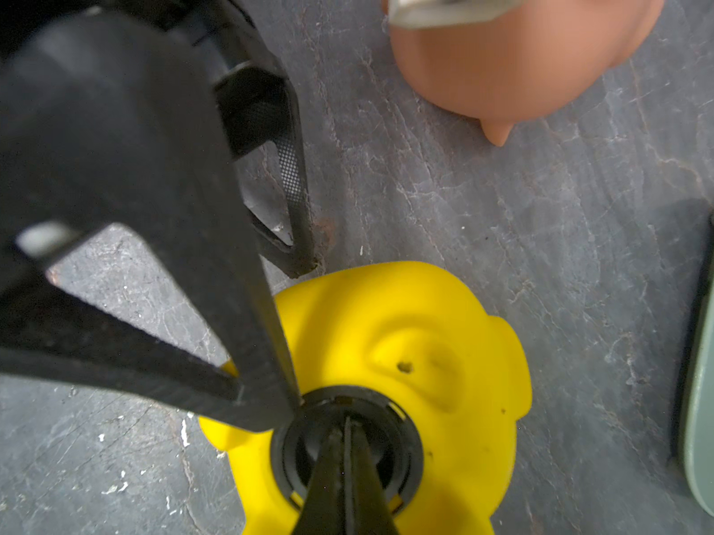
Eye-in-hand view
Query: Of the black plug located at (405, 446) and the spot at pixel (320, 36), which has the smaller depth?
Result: The black plug located at (405, 446).
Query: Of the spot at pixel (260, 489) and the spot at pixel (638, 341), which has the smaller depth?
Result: The spot at pixel (260, 489).
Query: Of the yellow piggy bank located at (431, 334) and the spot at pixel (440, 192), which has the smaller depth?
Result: The yellow piggy bank located at (431, 334).
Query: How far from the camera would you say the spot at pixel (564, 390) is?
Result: About 21.9 cm.
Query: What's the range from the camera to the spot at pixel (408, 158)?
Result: Somewhere near 19.9 cm.
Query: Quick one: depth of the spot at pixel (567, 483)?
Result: 21.7 cm.
